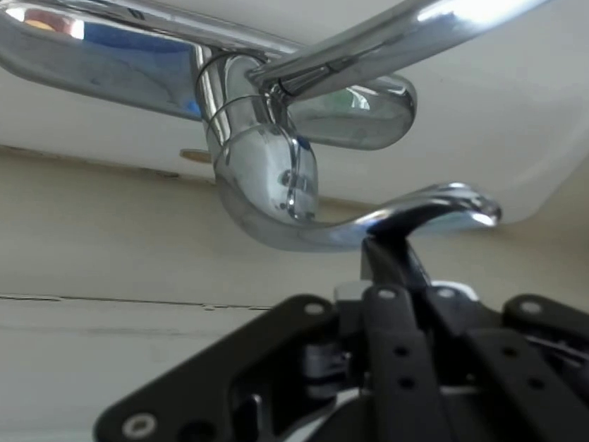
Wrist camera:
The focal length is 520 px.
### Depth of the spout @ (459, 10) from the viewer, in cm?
18.0 cm

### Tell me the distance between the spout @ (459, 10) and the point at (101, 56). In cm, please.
18.2 cm

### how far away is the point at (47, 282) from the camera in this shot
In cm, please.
28.9 cm

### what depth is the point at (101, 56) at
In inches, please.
10.6 in

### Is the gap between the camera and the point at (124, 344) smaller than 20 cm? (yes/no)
No

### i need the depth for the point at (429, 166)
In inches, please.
15.6 in

